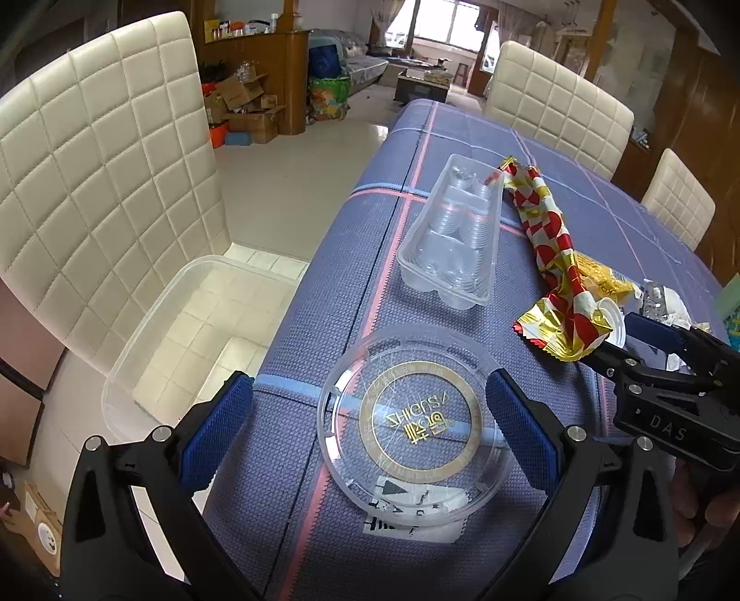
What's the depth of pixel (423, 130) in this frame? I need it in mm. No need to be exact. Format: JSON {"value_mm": 310}
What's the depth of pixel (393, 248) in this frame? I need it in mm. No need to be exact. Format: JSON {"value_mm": 172}
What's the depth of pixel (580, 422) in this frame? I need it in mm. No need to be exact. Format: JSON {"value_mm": 116}
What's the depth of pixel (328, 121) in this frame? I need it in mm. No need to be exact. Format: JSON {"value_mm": 2130}
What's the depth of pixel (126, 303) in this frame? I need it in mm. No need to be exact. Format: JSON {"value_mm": 309}
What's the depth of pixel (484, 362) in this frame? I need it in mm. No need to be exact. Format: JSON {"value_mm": 133}
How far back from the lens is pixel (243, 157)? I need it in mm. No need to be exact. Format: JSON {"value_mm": 1639}
